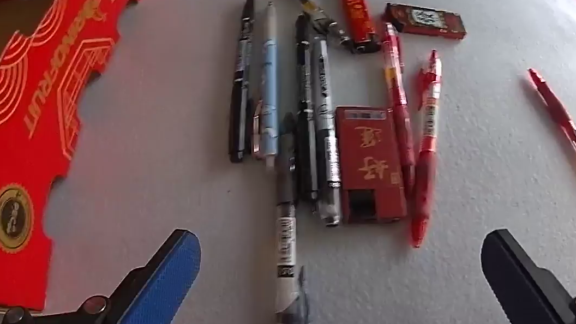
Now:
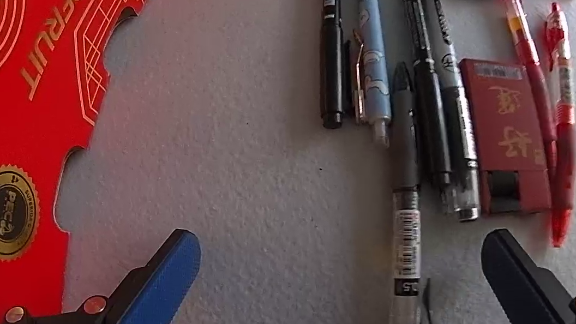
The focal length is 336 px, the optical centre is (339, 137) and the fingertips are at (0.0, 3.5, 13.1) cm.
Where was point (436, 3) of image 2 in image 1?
[321, 63]
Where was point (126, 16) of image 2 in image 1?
[93, 76]
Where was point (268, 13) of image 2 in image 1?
[196, 75]
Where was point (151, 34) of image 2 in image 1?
[111, 89]
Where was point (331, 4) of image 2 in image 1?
[241, 70]
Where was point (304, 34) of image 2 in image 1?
[222, 91]
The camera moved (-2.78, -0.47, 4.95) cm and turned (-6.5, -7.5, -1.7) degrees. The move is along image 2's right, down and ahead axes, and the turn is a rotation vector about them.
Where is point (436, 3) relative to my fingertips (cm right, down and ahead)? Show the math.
Match in image 1: (321, 63)
Lens distortion: too large to triangulate
Depth by eye ≈ 14.6 cm
Right of the camera ≈ 4.6 cm
Down from the camera ≈ -6.4 cm
Offset = (right, down, depth) - fingertips = (4.6, -6.4, 14.6) - (0.0, 3.5, 13.1) = (4.6, -9.9, 1.5) cm
Would closing now pinch that exact spot? no
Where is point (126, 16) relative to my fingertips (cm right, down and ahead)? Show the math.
Match in image 1: (93, 76)
Lens distortion: too large to triangulate
Depth by eye ≈ 14.0 cm
Right of the camera ≈ -11.0 cm
Down from the camera ≈ -6.3 cm
Offset = (right, down, depth) - fingertips = (-11.0, -6.3, 14.0) - (0.0, 3.5, 13.1) = (-11.0, -9.8, 0.9) cm
Would closing now pinch that exact spot? no
